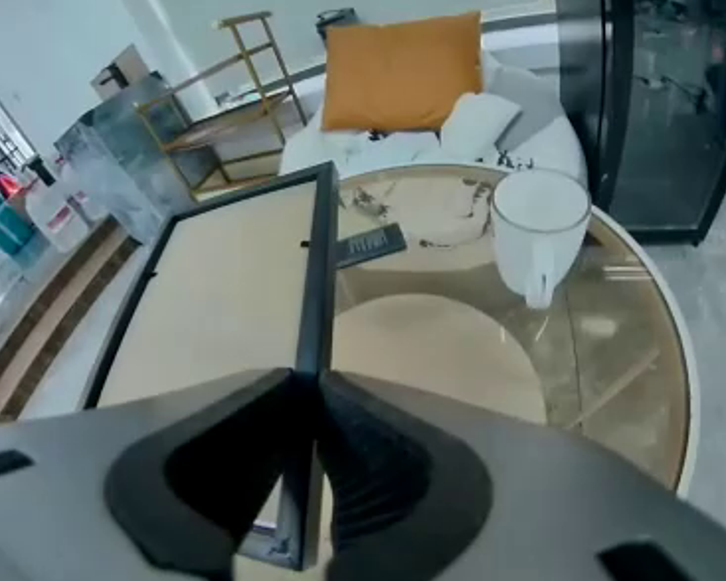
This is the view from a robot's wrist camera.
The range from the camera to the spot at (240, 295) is 14.2 cm.
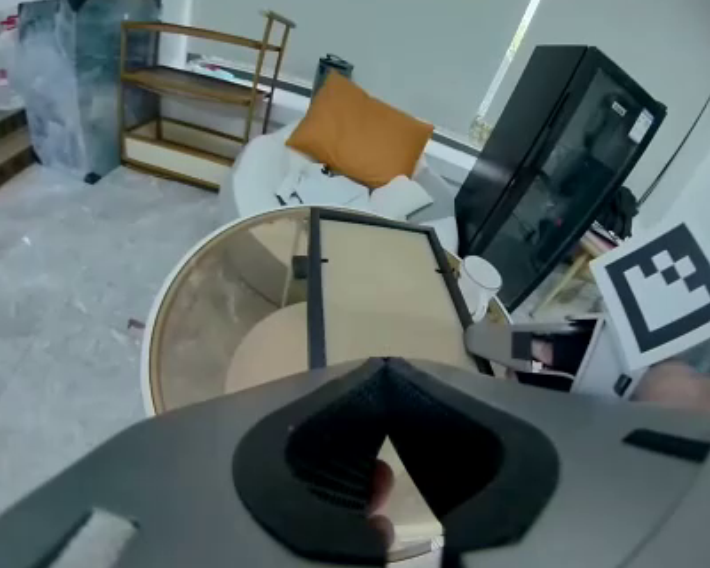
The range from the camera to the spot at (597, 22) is 63.6 cm.
